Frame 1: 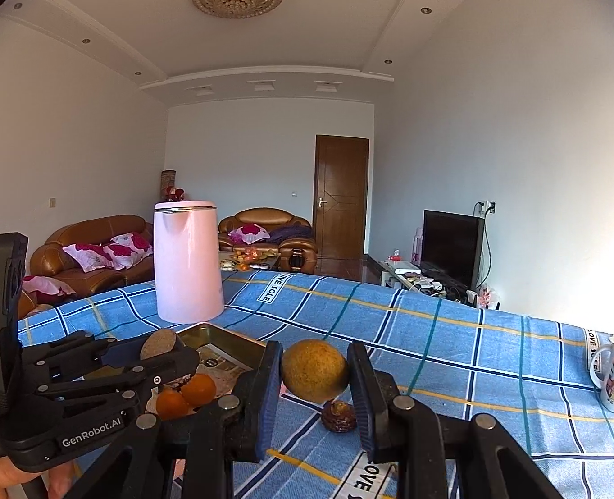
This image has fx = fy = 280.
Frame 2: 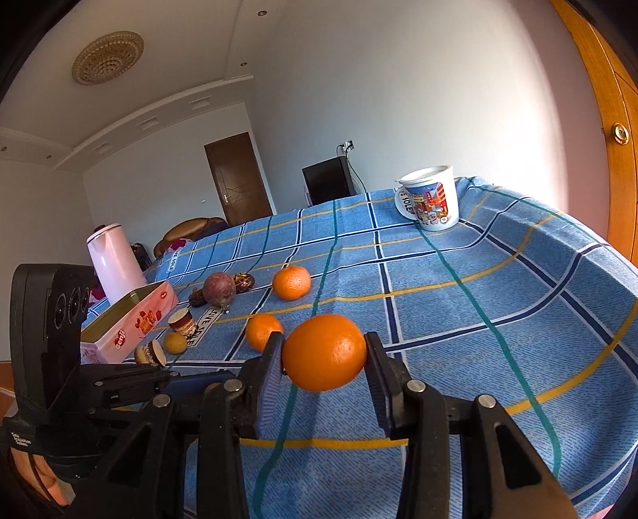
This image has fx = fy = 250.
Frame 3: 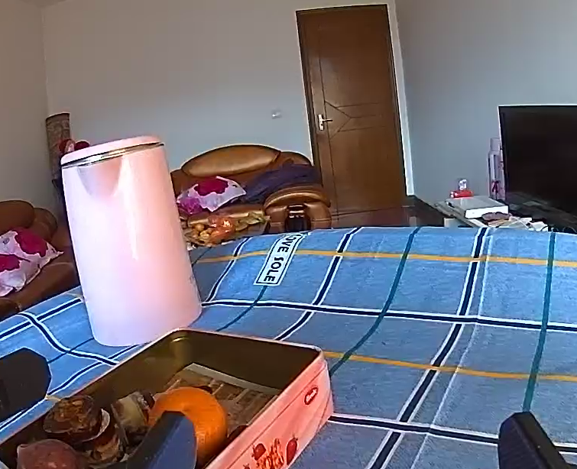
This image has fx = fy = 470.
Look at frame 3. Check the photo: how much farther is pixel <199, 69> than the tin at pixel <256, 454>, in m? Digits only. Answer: 3.96
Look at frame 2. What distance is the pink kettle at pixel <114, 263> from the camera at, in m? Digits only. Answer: 0.46
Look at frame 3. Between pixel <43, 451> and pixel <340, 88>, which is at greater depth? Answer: pixel <340, 88>
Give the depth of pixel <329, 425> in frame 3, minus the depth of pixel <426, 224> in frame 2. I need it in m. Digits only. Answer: -0.09
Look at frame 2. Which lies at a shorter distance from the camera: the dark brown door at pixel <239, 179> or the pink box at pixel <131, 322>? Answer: pink box
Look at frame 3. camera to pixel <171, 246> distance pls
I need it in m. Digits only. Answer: 0.50
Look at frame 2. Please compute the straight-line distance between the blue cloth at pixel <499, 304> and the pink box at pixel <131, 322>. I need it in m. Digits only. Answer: 0.46
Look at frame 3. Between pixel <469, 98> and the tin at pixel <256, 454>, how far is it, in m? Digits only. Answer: 3.01
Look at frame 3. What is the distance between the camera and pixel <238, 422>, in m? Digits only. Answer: 0.32
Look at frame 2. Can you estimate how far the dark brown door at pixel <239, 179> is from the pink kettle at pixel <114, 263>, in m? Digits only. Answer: 4.23
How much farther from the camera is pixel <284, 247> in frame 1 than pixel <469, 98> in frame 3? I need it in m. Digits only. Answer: 0.60
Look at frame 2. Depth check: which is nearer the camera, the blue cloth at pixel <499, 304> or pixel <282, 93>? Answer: blue cloth at pixel <499, 304>
